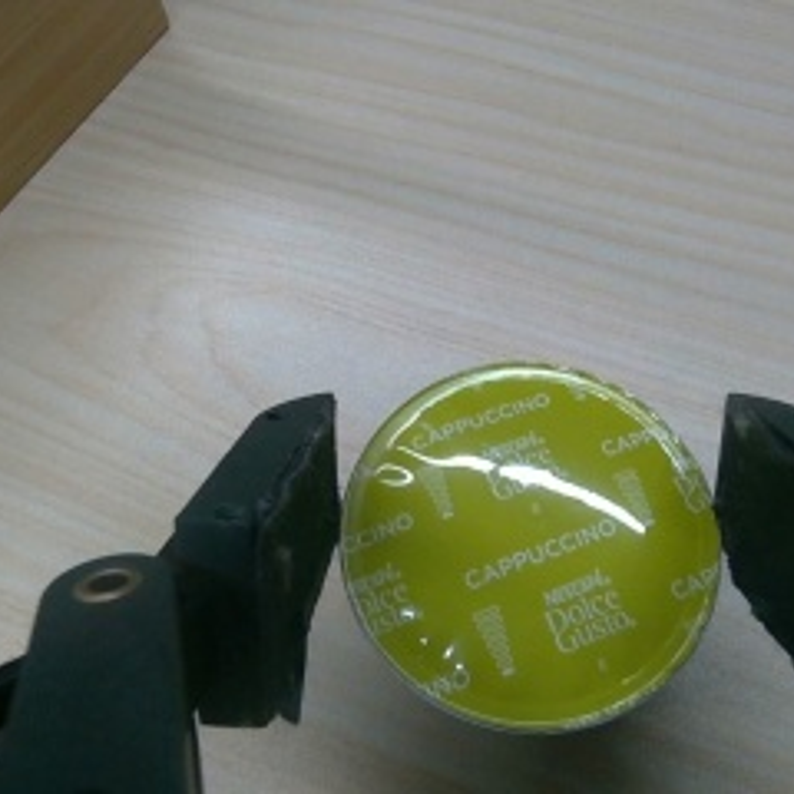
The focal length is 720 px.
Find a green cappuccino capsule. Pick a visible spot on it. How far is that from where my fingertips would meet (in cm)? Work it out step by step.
Where the fingertips would meet: at (522, 438), depth ≈ 11.2 cm
Green cappuccino capsule: at (530, 547), depth ≈ 8.5 cm
Forward = object depth − fingertip depth = 8.5 − 11.2 = -2.7 cm
Right of the fingertips ≈ -0.1 cm
Down from the fingertips ≈ 1.1 cm
Distance = √(forward² + right² + down²) = √((-2.7)² + (-0.1)² + 1.1²) = 2.9 cm
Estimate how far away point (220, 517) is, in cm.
6.8
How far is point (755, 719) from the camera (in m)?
0.121
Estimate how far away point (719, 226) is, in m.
0.174
